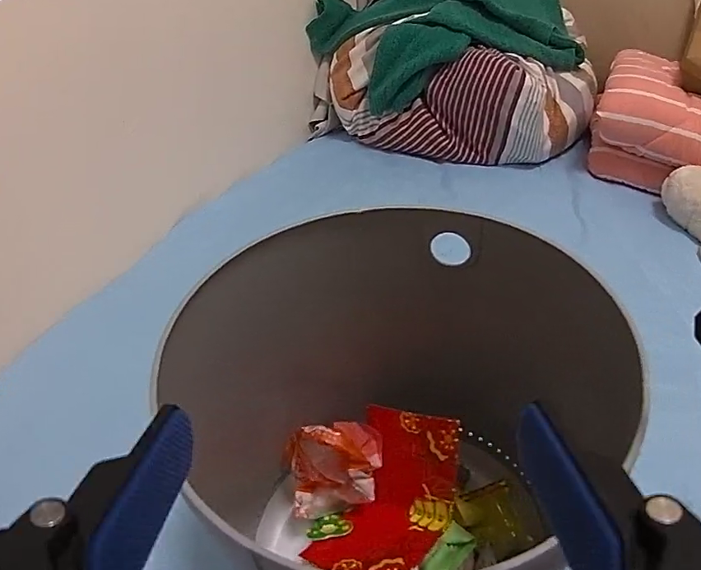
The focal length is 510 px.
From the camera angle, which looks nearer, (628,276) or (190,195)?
(628,276)

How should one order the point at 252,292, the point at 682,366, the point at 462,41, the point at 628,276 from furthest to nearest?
the point at 462,41 > the point at 628,276 > the point at 682,366 > the point at 252,292

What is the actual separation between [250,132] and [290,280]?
0.772 metres

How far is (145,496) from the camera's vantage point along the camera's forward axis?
9.2 centimetres

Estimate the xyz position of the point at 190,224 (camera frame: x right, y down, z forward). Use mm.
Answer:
(-289, -110, 879)

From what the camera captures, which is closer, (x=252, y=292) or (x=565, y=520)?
(x=565, y=520)

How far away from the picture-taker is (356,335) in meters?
0.353

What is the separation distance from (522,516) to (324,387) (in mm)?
202

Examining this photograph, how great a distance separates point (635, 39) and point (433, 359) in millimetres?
1165

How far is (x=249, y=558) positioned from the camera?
15.2 cm

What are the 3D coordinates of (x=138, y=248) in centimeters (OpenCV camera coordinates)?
(-37.1, -6.3, 83.0)

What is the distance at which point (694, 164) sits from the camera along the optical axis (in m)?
0.719

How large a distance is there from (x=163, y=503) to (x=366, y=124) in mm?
1004

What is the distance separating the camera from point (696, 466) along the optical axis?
0.414 metres

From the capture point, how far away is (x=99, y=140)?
2.319ft

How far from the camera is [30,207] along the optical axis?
63.3cm

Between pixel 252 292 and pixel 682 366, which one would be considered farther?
pixel 682 366

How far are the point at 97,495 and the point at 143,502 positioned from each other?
1.0 centimetres

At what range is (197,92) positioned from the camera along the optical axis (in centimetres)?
84.6

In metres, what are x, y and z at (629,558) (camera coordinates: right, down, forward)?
(0.047, 0.046, 0.067)

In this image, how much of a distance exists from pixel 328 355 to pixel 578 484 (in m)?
0.276

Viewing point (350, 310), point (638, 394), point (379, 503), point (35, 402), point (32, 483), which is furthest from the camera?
point (35, 402)

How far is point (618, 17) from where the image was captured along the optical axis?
40.92 inches
